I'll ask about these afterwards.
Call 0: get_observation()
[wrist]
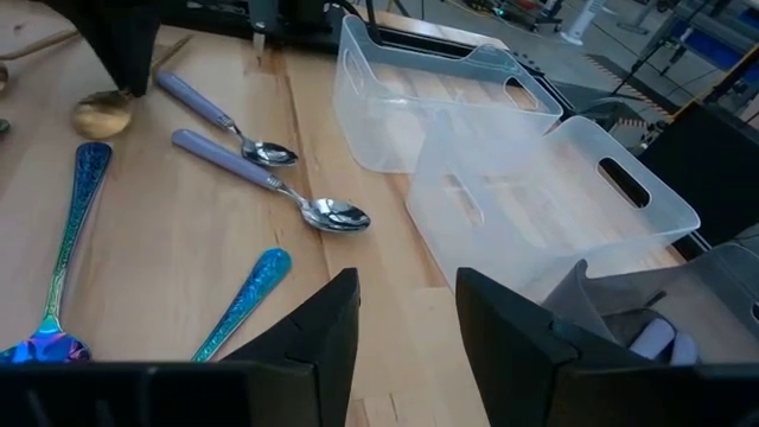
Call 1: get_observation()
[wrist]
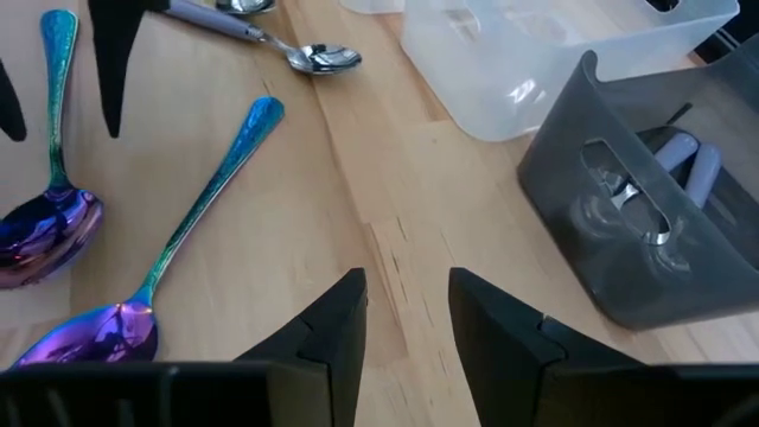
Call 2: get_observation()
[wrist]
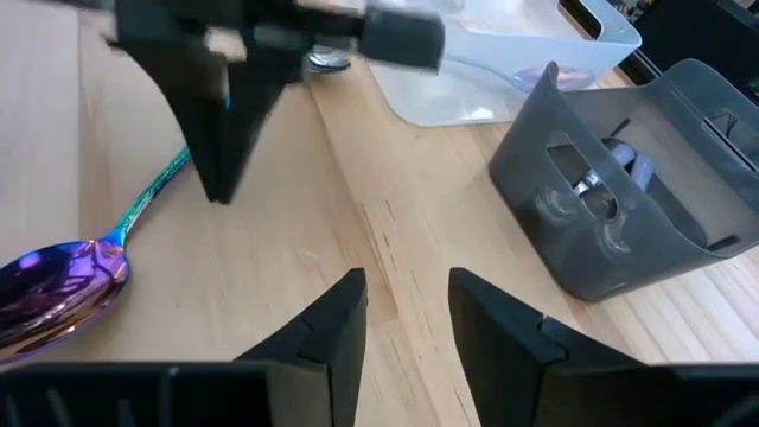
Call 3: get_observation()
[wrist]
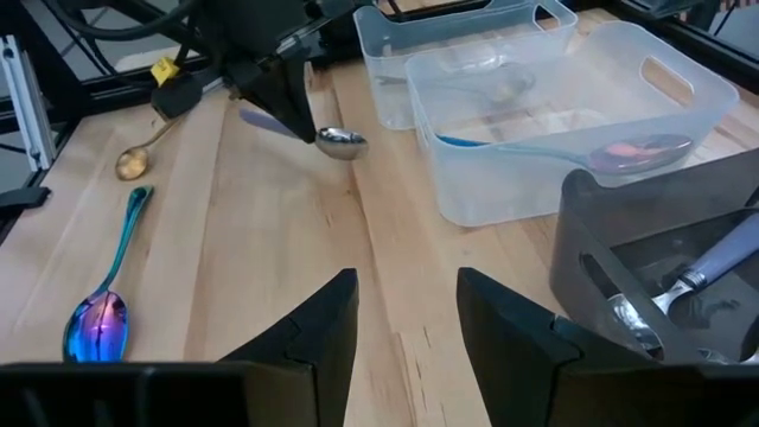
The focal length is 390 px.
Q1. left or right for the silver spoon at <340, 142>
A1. left

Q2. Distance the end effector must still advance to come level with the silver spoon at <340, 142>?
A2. approximately 25.1 cm

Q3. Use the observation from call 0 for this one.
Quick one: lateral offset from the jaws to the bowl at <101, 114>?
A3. left by 20.7 cm

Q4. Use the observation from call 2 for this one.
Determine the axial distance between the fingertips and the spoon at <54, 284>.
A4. approximately 3.5 cm

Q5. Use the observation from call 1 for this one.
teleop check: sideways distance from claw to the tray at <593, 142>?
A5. right by 9.6 cm

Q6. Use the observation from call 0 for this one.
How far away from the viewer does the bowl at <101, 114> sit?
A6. approximately 27.0 cm

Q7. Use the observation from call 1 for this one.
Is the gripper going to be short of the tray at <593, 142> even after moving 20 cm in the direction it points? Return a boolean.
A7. false

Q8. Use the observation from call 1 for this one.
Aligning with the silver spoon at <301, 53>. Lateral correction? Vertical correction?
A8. left by 6.2 cm and up by 6.7 cm

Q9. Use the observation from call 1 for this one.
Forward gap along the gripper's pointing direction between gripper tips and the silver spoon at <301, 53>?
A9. approximately 18.4 cm

